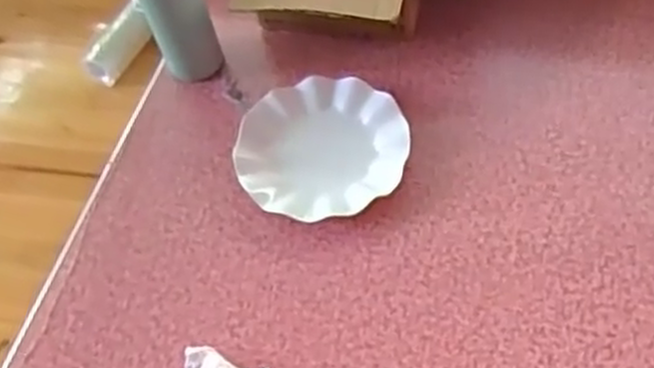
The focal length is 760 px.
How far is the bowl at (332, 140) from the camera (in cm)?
82.0
